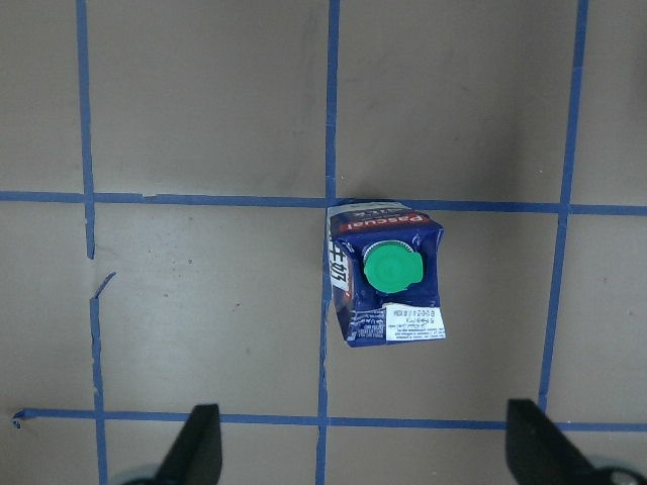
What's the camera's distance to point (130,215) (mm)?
482
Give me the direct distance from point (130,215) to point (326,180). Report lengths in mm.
205
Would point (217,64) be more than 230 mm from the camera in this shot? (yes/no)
Yes
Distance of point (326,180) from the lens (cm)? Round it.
48
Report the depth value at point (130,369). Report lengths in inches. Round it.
20
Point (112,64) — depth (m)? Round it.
0.46
